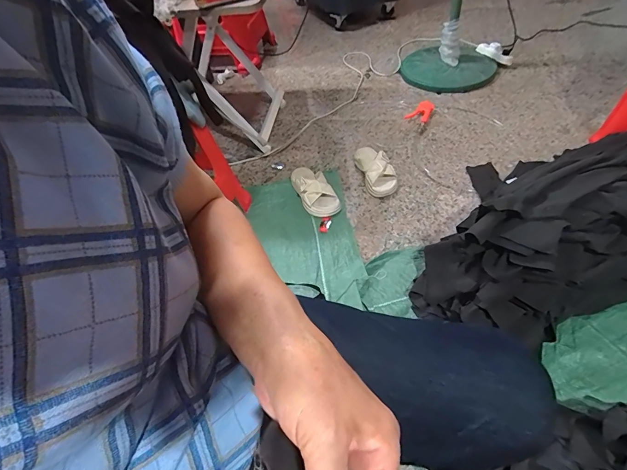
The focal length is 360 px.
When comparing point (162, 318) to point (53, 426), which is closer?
point (53, 426)

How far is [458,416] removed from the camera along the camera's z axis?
335mm

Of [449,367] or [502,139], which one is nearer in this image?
[449,367]

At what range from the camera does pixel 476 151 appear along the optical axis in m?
1.18

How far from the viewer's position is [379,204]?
109.1 cm

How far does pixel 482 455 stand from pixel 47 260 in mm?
417

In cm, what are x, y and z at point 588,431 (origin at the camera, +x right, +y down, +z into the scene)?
(47.2, 33.7, 60.0)

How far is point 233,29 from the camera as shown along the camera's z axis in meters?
1.60

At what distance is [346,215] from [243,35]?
112.4 cm

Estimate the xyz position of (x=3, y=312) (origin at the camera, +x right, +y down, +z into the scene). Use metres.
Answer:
(-0.131, 0.033, 0.158)

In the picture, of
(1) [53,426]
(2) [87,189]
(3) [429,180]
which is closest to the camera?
(1) [53,426]

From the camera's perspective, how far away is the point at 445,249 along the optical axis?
2.648 feet

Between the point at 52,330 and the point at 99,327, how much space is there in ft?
0.06

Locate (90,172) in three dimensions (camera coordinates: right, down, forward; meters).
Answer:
(-0.112, -0.032, 0.186)

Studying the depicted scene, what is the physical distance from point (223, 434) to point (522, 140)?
129.8cm

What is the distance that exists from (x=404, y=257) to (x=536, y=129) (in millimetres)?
748

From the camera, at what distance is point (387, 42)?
1.81 m

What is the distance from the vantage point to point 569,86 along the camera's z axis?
1.41m

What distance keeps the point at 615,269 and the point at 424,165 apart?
615 mm

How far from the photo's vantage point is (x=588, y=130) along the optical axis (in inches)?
48.24

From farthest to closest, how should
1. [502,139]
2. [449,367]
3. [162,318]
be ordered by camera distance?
1. [502,139]
2. [449,367]
3. [162,318]

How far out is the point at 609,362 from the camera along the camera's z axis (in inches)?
28.38
